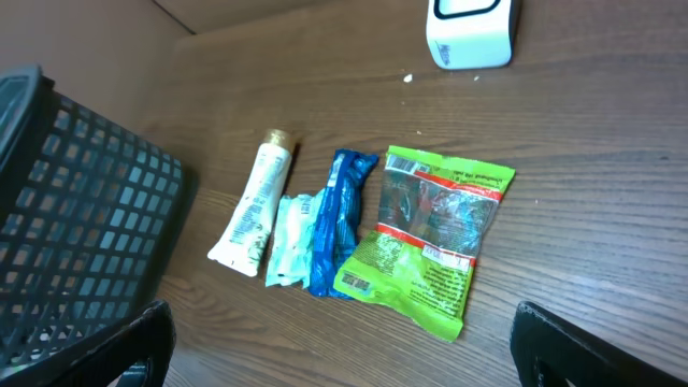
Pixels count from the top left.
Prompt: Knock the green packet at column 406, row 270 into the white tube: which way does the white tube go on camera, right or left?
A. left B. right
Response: A

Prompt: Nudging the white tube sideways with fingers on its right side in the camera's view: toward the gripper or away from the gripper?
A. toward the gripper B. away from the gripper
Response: B

